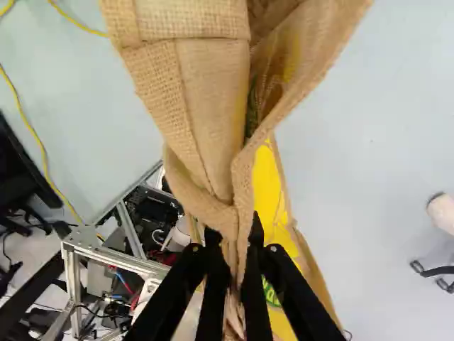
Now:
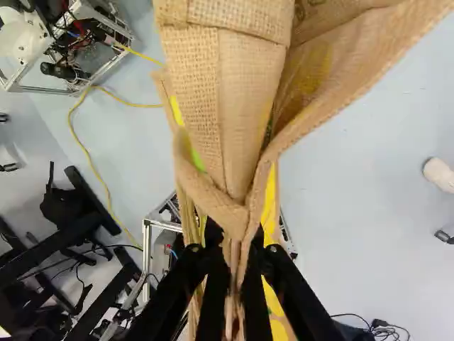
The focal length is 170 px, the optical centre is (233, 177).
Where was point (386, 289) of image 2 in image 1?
[345, 301]
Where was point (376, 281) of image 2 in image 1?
[339, 293]
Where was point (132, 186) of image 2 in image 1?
[79, 151]
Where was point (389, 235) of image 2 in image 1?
[368, 257]
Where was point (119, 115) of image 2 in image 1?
[65, 41]
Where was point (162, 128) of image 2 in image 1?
[130, 77]
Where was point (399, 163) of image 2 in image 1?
[409, 192]
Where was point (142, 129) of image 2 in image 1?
[100, 72]
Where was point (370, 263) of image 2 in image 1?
[340, 279]
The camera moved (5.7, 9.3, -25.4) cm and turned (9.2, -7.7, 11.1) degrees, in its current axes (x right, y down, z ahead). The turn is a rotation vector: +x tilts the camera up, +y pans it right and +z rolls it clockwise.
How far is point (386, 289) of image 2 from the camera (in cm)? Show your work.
Same point in image 1: (345, 301)
Lens distortion: too large to triangulate
Estimated depth: about 127.1 cm
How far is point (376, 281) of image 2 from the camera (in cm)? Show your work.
Same point in image 1: (339, 293)
Lens distortion: small
Corrected for the turn = (339, 293) rotated by (-9.2, 7.7, -11.1) degrees = (422, 324)
Shift in x = 422 - 376 = 46 px
Pixels from centre = 422 - 233 = 189 px
Depth = (focal length * move right - pixels from centre * move ahead) / shift = (170 * 5.7 - 189 * (-25.4)) / 46 = (969 - (-4800.6)) / 46 = 5769.6 / 46 = 125.4 cm
